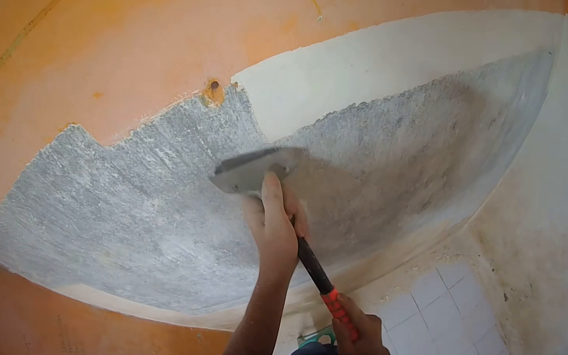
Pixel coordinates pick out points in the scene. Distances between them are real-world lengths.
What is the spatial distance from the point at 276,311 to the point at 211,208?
0.181 meters

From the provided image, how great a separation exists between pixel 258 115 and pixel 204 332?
1320mm

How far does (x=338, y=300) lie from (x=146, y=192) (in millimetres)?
292

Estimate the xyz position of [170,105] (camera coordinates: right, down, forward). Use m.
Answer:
(-0.109, -0.070, 0.207)

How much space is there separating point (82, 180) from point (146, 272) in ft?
1.023

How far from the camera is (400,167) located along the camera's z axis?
43.6cm

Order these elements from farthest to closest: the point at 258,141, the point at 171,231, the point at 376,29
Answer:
the point at 171,231
the point at 258,141
the point at 376,29

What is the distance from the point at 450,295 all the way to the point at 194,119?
234.6cm

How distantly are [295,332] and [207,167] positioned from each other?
180.4cm

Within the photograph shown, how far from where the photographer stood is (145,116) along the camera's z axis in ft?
0.672

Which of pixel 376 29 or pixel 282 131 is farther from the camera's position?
pixel 282 131

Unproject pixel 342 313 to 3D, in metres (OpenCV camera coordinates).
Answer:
(0.085, 0.188, 0.292)

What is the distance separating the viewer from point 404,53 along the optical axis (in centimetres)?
24.3

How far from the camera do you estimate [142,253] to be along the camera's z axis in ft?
1.255

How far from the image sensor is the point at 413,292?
5.474 feet

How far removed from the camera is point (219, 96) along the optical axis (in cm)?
22.0

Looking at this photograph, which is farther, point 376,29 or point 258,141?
point 258,141

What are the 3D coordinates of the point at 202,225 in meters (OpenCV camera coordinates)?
(-0.131, 0.079, 0.371)

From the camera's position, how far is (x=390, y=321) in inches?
61.01

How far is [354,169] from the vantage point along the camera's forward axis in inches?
15.34

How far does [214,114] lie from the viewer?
23.2 centimetres

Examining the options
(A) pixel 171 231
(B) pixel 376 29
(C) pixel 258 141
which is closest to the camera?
(B) pixel 376 29
